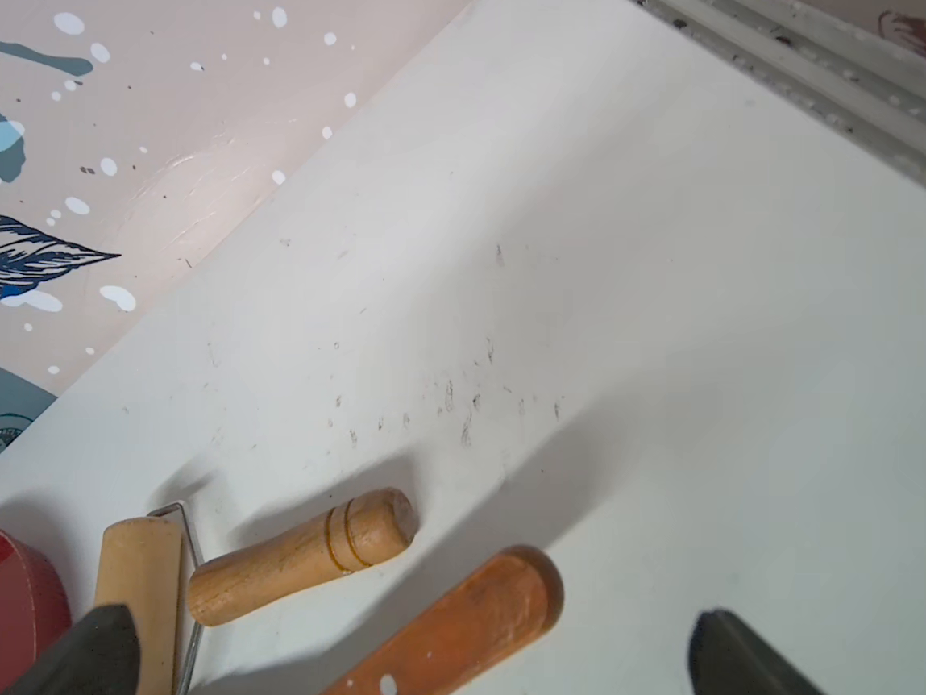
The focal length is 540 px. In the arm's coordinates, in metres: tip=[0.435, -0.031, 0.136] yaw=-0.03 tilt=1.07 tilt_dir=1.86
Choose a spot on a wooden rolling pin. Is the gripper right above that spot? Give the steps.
Wooden rolling pin: pixel (355, 534)
Going straight down, the gripper lands at: (614, 652)
Error right in the image: about -0.096 m
Error up in the image: about 0.040 m
Image right, in the arm's axes = (cos(yaw), sin(yaw)) = (cos(-0.03), sin(-0.03)) = (1.000, -0.030)
Image up, in the arm's axes = (-sin(yaw), cos(yaw)) = (0.030, 1.000)
Move = error right * image right + error up * image up = -0.096 * (1.000, -0.030) + 0.040 * (0.030, 1.000) = (-0.095, 0.043) m
Target = tip + move = (0.435, -0.031) + (-0.095, 0.043) = (0.340, 0.012) m
Distance to move = sqrt((-0.095)^2 + 0.043^2) = 0.104 m
Lined up (within 0.02 m)? 0.104 >= 0.02, so no
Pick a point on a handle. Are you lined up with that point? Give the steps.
Handle: pixel (500, 608)
Going straight down, the gripper lands at: (614, 652)
Error right in the image: about -0.023 m
Error up in the image: about 0.010 m
Image right, in the arm's axes = (cos(yaw), sin(yaw)) = (cos(-0.03), sin(-0.03)) = (1.000, -0.030)
Image up, in the arm's axes = (-sin(yaw), cos(yaw)) = (0.030, 1.000)
Move = error right * image right + error up * image up = -0.023 * (1.000, -0.030) + 0.010 * (0.030, 1.000) = (-0.023, 0.011) m
Target = tip + move = (0.435, -0.031) + (-0.023, 0.011) = (0.412, -0.020) m
Distance to move = sqrt((-0.023)^2 + 0.011^2) = 0.025 m
Lined up (within 0.02 m)? 0.025 >= 0.02, so no
